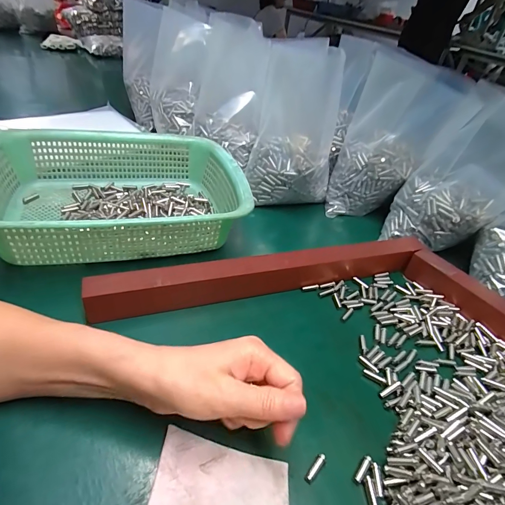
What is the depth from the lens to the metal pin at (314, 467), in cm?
23.7
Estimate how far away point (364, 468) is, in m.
0.24
